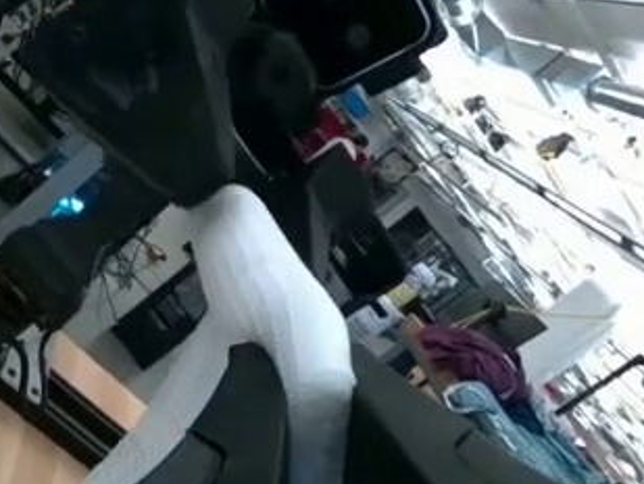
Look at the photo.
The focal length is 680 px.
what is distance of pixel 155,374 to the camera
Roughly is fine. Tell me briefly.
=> The depth is 2.6m.
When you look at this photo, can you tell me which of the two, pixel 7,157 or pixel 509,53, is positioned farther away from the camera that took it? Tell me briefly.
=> Probably pixel 509,53.
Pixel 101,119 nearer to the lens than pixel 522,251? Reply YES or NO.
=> YES.
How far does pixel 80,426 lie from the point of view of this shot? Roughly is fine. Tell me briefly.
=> Roughly 0.7m from the viewpoint.
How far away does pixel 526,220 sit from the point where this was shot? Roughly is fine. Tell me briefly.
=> It's roughly 5.1m from the lens.
